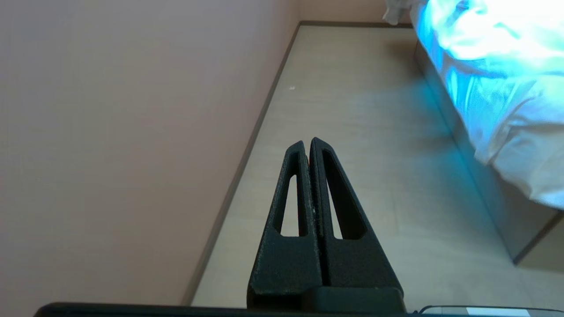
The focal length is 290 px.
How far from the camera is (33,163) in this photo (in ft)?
1.055

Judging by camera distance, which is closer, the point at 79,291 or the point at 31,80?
the point at 31,80

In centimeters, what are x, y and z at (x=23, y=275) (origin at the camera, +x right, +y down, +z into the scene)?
(-29.2, 12.7, 32.1)

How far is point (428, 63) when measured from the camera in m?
1.693

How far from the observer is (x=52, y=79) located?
0.336m

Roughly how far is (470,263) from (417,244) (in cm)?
14.8

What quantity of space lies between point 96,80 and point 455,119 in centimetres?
135.2

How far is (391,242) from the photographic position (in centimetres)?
88.0

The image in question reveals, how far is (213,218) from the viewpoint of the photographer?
88.2 cm

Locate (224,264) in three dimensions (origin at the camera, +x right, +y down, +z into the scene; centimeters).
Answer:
(-17.0, 29.9, 83.8)

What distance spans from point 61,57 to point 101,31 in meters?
0.080

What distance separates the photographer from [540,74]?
53.1 cm

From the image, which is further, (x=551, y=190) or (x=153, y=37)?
(x=551, y=190)

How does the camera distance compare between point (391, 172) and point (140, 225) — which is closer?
point (140, 225)

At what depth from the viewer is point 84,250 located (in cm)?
40.2

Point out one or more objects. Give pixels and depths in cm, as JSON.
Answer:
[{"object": "bed", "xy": [480, 176], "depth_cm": 101.9}]

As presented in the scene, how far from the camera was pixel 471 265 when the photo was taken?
818 millimetres

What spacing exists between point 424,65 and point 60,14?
1.854 metres
